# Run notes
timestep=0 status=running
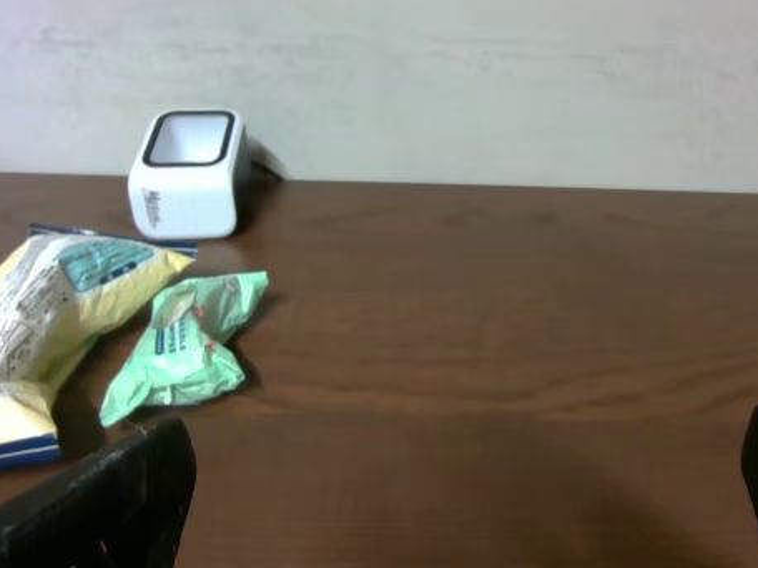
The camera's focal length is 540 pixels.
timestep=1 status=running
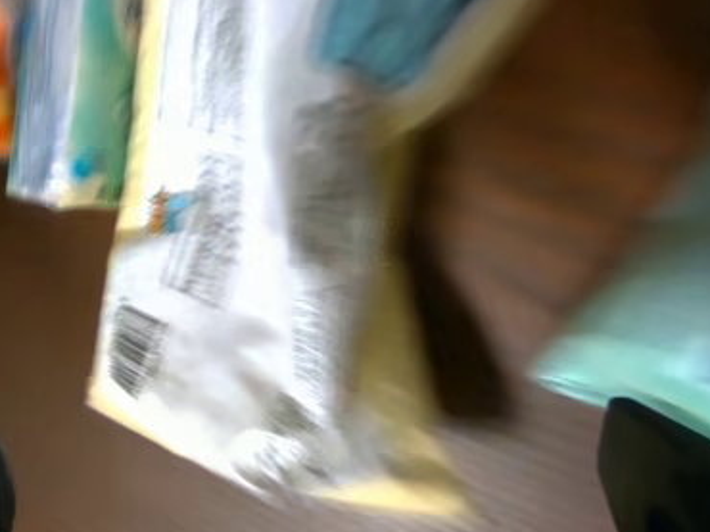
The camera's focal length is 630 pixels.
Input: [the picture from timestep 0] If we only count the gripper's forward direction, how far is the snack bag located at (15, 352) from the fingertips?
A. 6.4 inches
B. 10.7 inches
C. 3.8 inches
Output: A
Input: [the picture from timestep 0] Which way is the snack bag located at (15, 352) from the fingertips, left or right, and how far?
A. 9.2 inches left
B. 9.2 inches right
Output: A
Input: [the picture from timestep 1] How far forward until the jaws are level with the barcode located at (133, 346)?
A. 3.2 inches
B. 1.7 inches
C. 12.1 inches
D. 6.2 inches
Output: A
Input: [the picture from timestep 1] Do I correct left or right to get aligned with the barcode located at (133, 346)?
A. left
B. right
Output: A
